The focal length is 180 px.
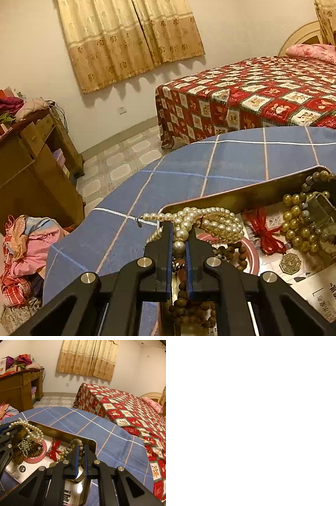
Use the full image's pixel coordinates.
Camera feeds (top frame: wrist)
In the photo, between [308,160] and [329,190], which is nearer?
[329,190]

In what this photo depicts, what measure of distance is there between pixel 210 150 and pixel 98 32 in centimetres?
195.5

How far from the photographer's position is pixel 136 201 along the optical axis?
0.260 m

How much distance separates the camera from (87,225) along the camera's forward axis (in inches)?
9.73

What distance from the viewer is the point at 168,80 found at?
6.663ft

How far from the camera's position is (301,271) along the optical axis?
0.118 meters

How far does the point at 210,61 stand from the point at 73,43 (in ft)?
5.529

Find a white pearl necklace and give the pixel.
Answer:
[216,221]

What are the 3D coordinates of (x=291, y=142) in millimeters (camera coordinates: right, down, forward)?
(215, -49, 267)

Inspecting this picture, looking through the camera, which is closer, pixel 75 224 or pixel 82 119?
pixel 75 224

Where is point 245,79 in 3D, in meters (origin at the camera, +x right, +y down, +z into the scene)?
(0.365, -0.428, 0.748)

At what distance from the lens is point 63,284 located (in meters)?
0.168

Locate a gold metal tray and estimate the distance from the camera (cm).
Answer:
(234, 194), 17.8 cm

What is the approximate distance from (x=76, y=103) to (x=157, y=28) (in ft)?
3.953

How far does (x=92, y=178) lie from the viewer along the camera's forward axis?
1.640m

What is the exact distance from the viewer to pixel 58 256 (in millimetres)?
208

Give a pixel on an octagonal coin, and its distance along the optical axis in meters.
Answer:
(290,262), 0.131 meters

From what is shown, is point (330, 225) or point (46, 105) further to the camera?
point (46, 105)

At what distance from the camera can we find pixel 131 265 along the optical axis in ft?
0.241

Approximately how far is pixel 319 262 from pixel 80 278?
19.8cm

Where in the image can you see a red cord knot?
(263, 229)
